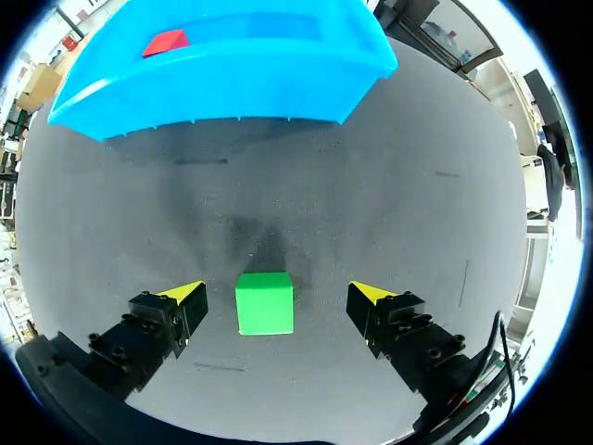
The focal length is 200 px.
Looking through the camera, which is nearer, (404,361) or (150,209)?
(404,361)

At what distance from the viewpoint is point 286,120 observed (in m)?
0.120

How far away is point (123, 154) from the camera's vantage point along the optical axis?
109mm

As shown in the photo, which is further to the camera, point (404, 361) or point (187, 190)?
point (187, 190)

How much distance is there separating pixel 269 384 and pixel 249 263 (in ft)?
0.349

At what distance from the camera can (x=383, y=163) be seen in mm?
124

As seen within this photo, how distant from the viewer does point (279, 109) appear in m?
0.110

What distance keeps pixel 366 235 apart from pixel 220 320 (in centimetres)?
11.3

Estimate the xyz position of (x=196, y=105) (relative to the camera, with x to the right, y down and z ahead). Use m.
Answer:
(-0.053, -0.067, 0.096)

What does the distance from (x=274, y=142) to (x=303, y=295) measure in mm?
99

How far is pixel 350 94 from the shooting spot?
0.284ft

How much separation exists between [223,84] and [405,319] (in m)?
0.137

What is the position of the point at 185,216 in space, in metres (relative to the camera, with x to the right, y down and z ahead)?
(-0.063, 0.000, 0.114)

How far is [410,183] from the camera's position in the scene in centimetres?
12.5

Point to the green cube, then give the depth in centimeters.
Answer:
(265, 302), 8.8 centimeters

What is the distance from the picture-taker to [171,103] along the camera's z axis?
8.7cm

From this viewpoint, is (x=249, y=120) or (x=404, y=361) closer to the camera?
(x=404, y=361)

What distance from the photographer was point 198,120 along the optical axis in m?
0.115

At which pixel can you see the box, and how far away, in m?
(222, 87), 0.081 m
